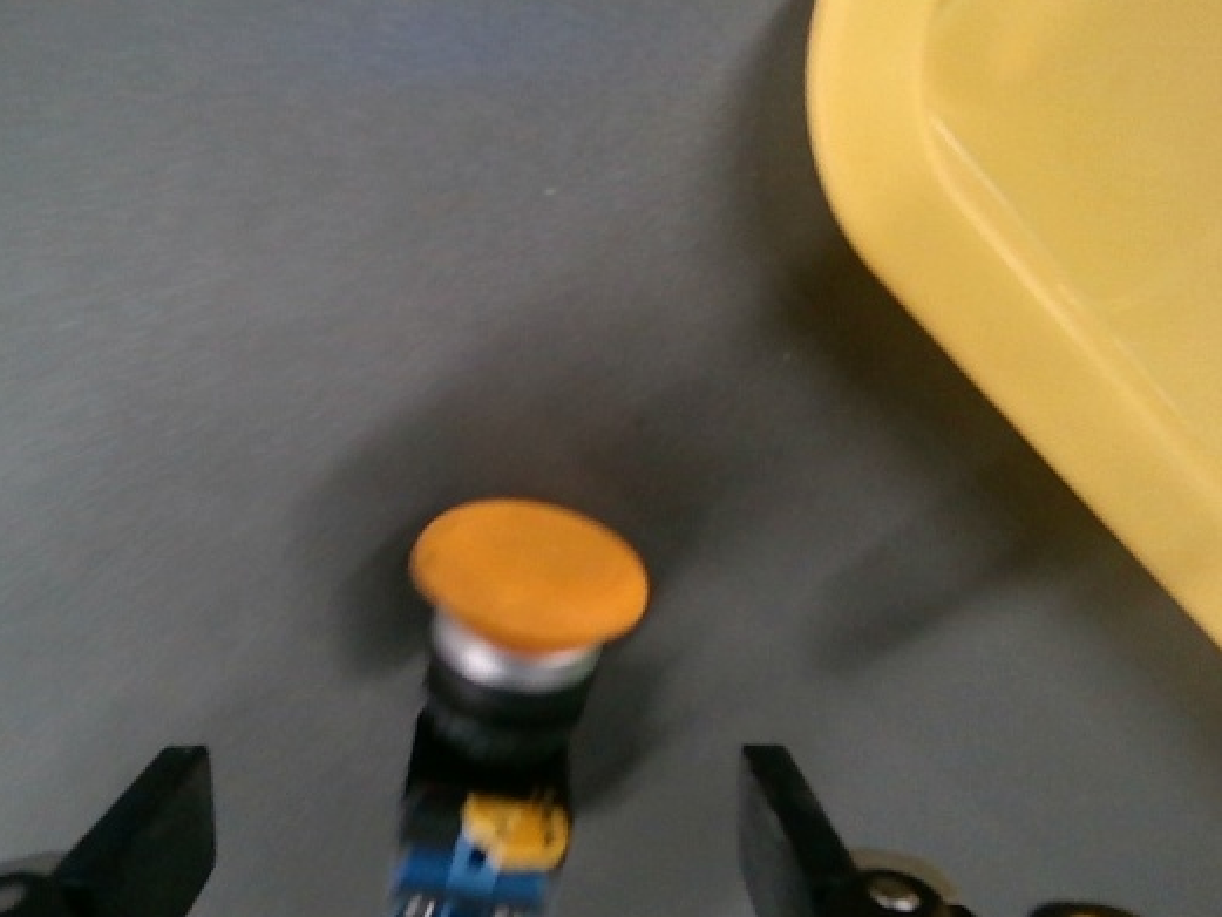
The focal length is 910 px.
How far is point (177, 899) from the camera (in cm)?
13.5
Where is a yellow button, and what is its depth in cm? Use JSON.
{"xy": [528, 573], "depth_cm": 14.6}
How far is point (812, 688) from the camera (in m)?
0.181
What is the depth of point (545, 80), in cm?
14.1
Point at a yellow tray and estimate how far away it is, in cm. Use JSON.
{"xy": [1035, 66], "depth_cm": 13.9}
